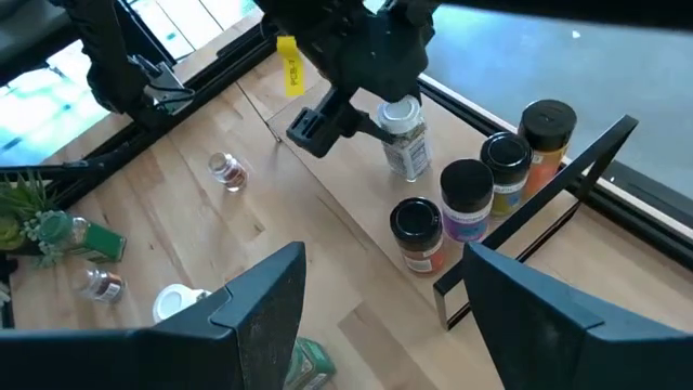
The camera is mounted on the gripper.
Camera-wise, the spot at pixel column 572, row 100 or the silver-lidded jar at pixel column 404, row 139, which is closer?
The silver-lidded jar at pixel column 404, row 139
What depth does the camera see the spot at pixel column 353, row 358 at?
40.3 cm
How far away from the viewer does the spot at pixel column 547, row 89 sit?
146.1 cm
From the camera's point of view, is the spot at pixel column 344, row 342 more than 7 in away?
Yes
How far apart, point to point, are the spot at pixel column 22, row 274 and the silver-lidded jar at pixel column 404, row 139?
70.7 cm
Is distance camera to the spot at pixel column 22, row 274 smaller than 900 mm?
Yes
